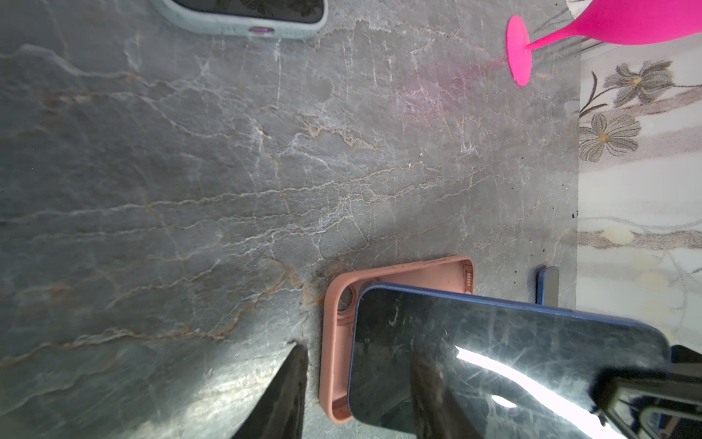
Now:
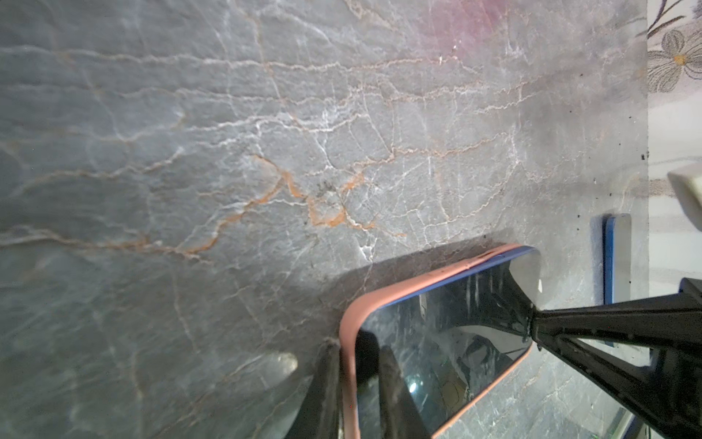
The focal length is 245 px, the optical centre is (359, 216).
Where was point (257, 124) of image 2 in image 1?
[272, 235]
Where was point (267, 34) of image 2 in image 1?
[284, 168]
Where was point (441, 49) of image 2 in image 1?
[410, 158]
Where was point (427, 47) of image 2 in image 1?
[399, 158]
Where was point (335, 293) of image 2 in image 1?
[318, 355]
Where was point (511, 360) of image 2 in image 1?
hidden
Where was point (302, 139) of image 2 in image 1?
[302, 241]
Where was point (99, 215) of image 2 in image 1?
[160, 315]
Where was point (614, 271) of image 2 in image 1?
hidden
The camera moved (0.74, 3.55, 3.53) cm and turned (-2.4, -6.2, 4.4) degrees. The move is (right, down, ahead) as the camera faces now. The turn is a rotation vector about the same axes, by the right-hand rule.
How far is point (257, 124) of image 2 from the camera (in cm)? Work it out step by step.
In image 1: (272, 235)
Lens distortion: small
Without the rotation = (272, 235) rotated by (2.4, 6.2, -4.4) degrees = (302, 230)
Shift in y = 230 − 124 = 106 px
Pixels from centre = 230 − 216 = 14 px
Depth = (focal length × move down − pixels from centre × move ahead) / shift = (245 × 3.55 − 14 × 3.53) / 106 = (869.75 − 49.42) / 106 = 820.33 / 106 = 7.7 cm
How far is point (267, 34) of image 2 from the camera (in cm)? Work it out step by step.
In image 1: (284, 168)
Lens distortion: small, but non-square pixels can throw off triangulation
Depth ≈ 8.6 cm
